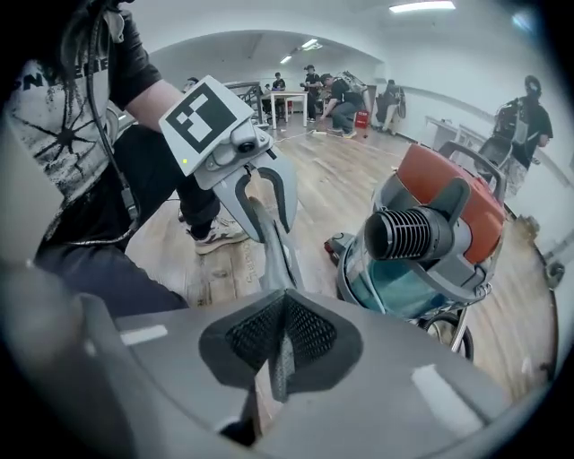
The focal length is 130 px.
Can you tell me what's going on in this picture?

A fisheye view from a gripper shows a person crouching on the left beside another gripper with a black-and-white marker, an orange and teal vacuum-like machine on the right, and several people farther back in a white-walled room.

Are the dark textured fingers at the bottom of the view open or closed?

Mostly closed

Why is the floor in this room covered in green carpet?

The floor isn't green carpet; it has a light wood-look surface.

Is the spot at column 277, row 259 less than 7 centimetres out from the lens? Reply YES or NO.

NO

